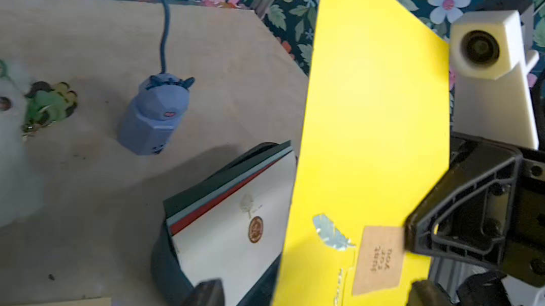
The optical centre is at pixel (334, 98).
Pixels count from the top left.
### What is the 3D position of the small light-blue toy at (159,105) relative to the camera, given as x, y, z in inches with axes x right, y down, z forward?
(-7.3, 0.1, 15.3)

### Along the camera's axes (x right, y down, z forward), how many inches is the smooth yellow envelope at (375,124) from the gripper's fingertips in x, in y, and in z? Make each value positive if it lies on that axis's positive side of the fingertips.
(0.9, -1.6, 2.1)

